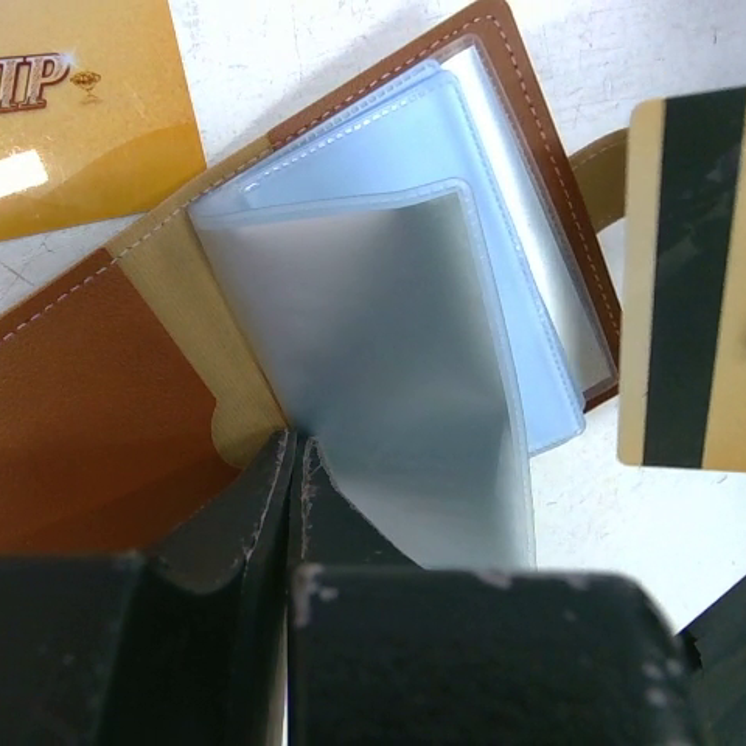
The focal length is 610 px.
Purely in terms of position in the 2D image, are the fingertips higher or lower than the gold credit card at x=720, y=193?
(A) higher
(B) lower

(B) lower

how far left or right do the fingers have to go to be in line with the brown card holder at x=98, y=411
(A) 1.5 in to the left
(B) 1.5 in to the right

(A) 1.5 in to the left

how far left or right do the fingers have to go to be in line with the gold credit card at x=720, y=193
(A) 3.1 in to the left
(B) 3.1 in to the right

(B) 3.1 in to the right

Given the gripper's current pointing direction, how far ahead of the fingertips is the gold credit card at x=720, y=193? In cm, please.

1.5 cm

